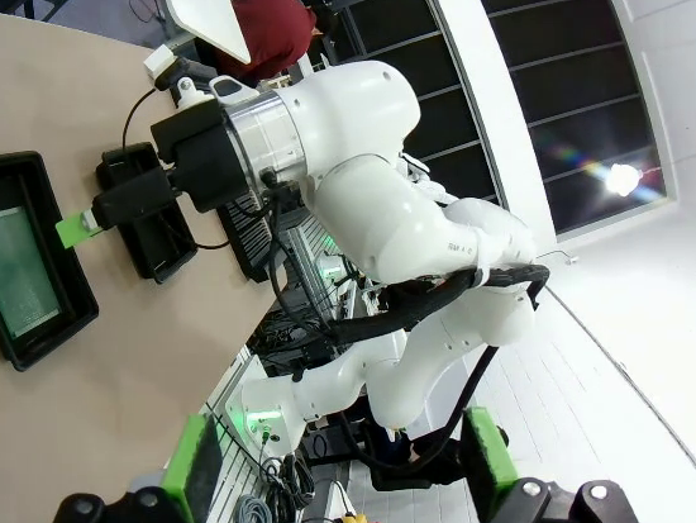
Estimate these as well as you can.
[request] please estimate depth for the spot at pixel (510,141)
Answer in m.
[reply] 4.989 m
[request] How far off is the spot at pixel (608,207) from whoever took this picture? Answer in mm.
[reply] 5013 mm
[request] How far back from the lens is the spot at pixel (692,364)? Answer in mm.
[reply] 2593 mm
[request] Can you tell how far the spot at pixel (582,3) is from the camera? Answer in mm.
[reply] 4378 mm
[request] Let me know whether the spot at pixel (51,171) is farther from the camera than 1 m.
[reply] No
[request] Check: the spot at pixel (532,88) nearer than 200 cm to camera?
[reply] No
